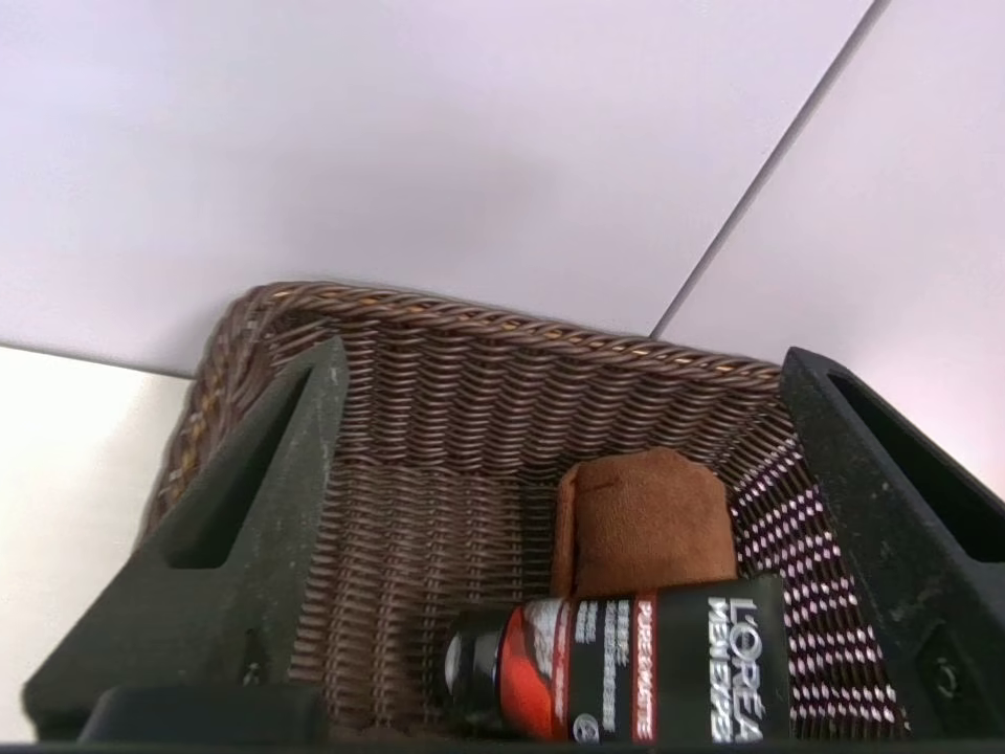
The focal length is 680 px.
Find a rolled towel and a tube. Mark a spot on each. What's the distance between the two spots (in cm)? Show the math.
Rolled towel: pixel (647, 518), depth ≈ 29.3 cm
Tube: pixel (622, 670), depth ≈ 24.4 cm
Gap in the image plane ≈ 4.9 cm
Depth gap = 29.3 − 24.4 = 4.9 cm
Straight-line distance = √(gap in the image plane² + depth gap²) = √(4.9² + 4.9²) = 6.9 cm
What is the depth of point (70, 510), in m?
0.313
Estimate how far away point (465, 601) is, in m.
0.322
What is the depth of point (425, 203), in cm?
25.3
